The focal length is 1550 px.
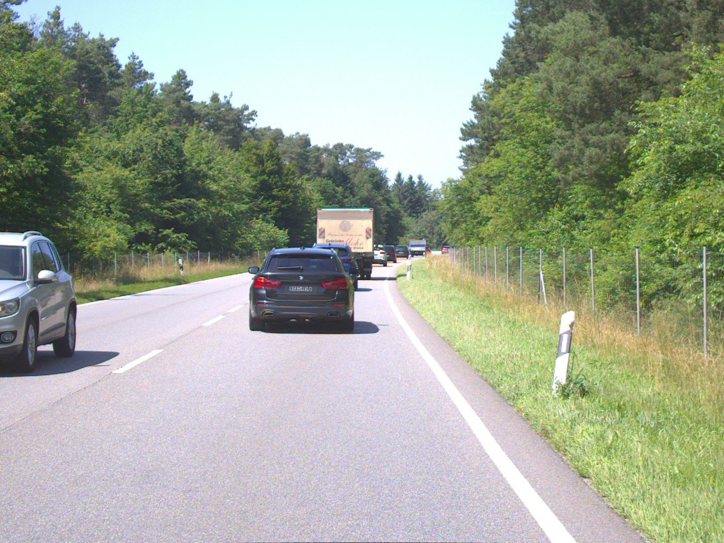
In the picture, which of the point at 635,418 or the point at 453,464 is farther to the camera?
the point at 635,418

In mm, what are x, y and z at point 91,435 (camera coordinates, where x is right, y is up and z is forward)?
(-2147, -1291, 12288)

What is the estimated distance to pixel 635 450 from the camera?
1058 centimetres

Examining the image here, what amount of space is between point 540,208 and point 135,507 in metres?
57.8

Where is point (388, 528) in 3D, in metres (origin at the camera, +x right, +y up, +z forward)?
(0.15, -1.37, 8.36)

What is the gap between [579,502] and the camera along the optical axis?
9.32 meters

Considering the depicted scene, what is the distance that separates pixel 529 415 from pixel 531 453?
256 cm

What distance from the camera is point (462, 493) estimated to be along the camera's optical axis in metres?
9.60

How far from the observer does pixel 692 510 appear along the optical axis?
8.05 metres

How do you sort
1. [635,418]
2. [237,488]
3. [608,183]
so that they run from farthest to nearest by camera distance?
[608,183] → [635,418] → [237,488]

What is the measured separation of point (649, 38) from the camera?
181 ft

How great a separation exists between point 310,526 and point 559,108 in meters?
50.1

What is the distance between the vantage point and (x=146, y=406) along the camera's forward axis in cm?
1444

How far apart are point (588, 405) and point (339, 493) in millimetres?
4270

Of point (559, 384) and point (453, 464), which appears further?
point (559, 384)

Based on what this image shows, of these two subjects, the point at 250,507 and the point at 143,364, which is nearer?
the point at 250,507

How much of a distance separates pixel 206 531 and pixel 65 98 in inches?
2034

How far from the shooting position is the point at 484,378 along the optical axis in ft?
58.9

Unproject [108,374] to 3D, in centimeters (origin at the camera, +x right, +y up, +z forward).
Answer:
(-293, -119, 1786)

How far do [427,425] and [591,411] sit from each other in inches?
54.8

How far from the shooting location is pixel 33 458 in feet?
35.7

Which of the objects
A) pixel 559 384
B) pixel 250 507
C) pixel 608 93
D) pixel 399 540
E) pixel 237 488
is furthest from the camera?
pixel 608 93

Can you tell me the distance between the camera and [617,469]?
32.6ft
